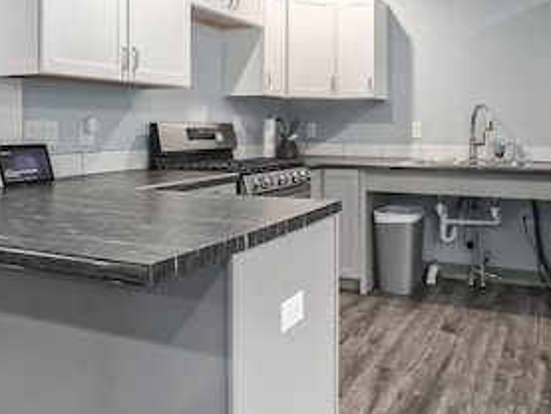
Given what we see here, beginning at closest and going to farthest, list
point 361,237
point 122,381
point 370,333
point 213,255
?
point 213,255 → point 122,381 → point 370,333 → point 361,237

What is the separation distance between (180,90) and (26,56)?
1382mm

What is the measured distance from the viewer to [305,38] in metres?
4.21

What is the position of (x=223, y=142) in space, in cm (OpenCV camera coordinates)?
(-35, -48, 405)

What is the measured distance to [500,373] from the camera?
8.64ft

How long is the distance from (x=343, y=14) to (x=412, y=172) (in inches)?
55.1

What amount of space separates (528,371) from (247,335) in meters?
1.84

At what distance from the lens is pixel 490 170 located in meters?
3.41

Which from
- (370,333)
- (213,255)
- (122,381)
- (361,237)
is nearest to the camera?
(213,255)

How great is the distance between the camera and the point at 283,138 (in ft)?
15.3

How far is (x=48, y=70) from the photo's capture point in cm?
246

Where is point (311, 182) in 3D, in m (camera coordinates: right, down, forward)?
(0.27, -0.19, 3.90)

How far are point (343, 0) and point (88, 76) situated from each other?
88.1 inches

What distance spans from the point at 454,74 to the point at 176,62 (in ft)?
7.26

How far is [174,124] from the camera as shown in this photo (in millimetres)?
3702

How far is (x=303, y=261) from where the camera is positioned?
5.33 feet

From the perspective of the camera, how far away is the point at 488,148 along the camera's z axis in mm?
4052

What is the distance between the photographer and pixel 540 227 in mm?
3900

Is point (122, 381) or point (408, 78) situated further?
point (408, 78)

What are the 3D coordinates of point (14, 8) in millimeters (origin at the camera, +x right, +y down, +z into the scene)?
(-1098, -864, 2486)

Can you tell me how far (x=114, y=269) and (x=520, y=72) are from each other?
12.1 feet

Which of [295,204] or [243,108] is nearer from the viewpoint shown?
[295,204]

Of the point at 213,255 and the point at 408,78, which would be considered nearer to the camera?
the point at 213,255
